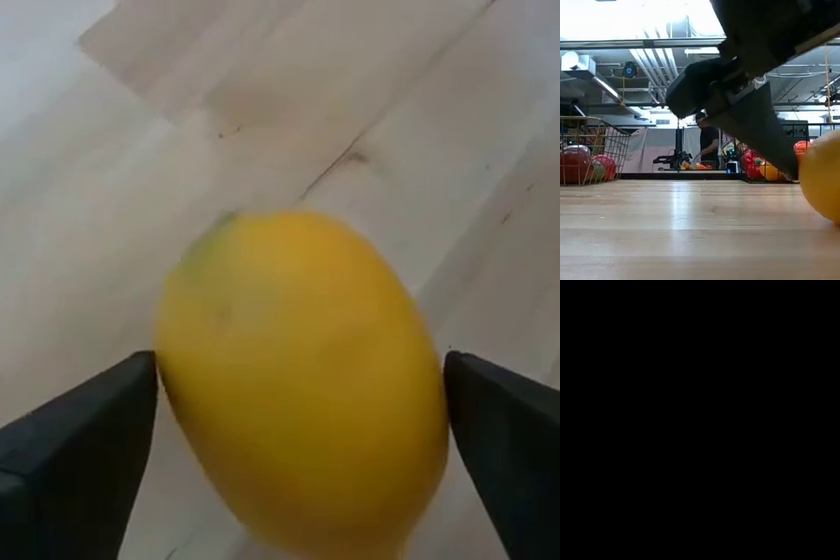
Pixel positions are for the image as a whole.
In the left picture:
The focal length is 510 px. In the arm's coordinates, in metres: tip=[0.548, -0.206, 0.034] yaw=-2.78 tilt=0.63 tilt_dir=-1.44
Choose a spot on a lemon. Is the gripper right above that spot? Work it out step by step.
Lemon: at (299, 374)
Spot straight below the gripper: (302, 372)
Error right in the picture ≈ -0.005 m
Error up in the picture ≈ -0.002 m
Picture right, in the arm's axes = (cos(yaw), sin(yaw)) = (cos(-2.78), sin(-2.78)) = (-0.935, -0.354)
Picture up, in the arm's axes = (-sin(yaw), cos(yaw)) = (0.354, -0.935)
Move = error right · picture right + error up · picture up = -0.005 · (-0.935, -0.354) + (-0.002) · (0.354, -0.935) = (0.004, 0.004) m
Goal = tip + move = (0.548, -0.206) + (0.004, 0.004) = (0.552, -0.202) m
Length of the move = √(0.004² + 0.004²) = 0.006 m
Lined up (within 0.02 m)? 0.006 < 0.02, so yes
